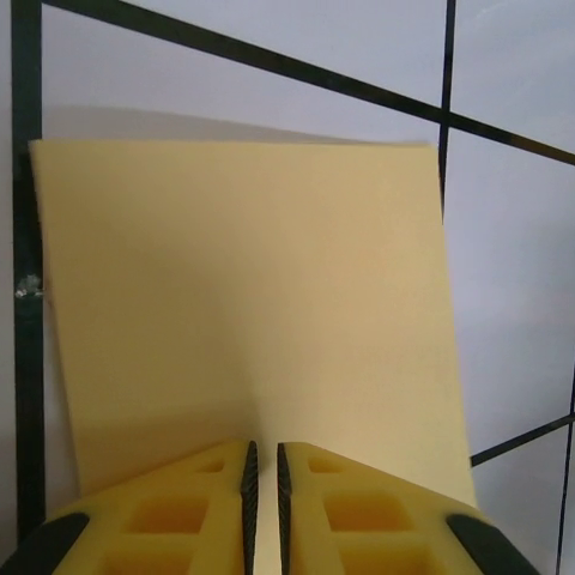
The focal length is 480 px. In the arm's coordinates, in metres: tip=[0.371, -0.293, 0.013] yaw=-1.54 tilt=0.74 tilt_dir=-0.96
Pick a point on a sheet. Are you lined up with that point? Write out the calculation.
Sheet: pixel (250, 312)
Where the gripper would land, going straight down: (258, 457)
Error right in the image ≈ -0.002 m
Error up in the image ≈ 0.030 m
Image right, in the arm's axes = (cos(yaw), sin(yaw)) = (cos(-1.54), sin(-1.54)) = (0.031, -1.000)
Image up, in the arm's axes = (-sin(yaw), cos(yaw)) = (1.000, 0.031)
Move = error right * image right + error up * image up = -0.002 * (0.031, -1.000) + 0.030 * (1.000, 0.031) = (0.030, 0.003) m
New position = tip + move = (0.371, -0.293) + (0.030, 0.003) = (0.401, -0.290) m
Distance to move = sqrt(0.030^2 + 0.003^2) = 0.030 m
Lined up (within 0.02 m)? 0.030 >= 0.02, so no
